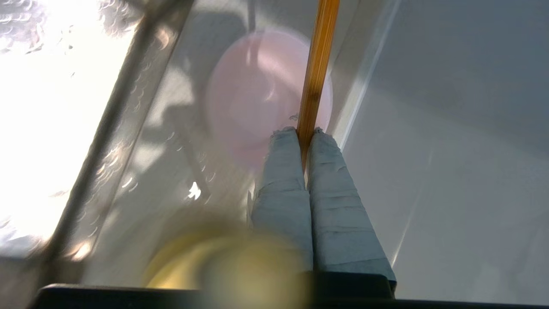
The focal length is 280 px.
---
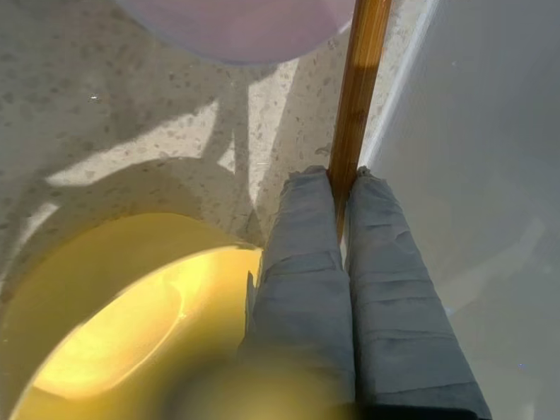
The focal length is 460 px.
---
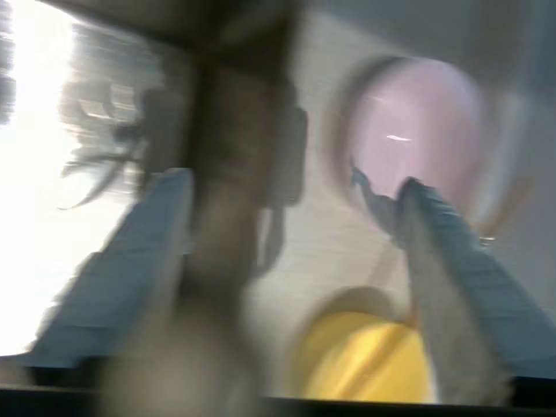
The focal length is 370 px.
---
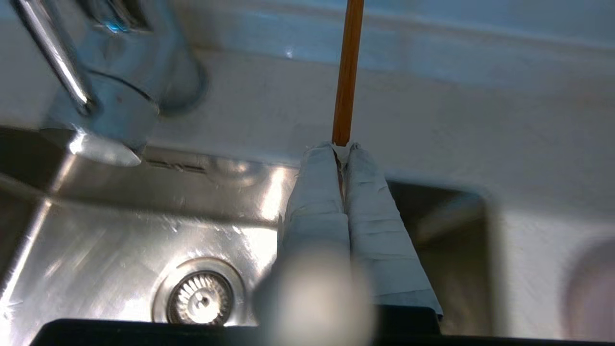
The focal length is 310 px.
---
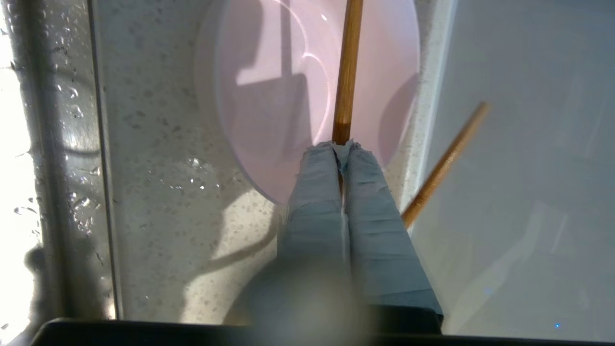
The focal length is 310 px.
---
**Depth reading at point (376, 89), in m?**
0.183

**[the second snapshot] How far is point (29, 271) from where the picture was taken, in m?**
0.166

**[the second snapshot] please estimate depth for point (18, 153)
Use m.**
0.145

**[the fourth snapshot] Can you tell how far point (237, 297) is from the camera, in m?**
0.395

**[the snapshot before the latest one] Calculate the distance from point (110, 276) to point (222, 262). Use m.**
0.143

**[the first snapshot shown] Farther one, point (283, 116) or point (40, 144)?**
point (40, 144)

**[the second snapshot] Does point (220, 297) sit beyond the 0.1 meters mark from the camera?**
Yes

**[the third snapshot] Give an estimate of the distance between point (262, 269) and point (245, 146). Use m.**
0.093

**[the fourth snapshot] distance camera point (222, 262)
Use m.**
0.409

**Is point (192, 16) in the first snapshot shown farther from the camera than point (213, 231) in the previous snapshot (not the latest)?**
No

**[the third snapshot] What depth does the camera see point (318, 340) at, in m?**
0.294

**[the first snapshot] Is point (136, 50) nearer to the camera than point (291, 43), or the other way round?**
point (291, 43)

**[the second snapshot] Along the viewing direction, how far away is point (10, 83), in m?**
0.133

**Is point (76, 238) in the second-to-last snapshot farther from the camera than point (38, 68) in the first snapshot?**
Yes

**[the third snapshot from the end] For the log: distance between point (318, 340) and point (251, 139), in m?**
0.164

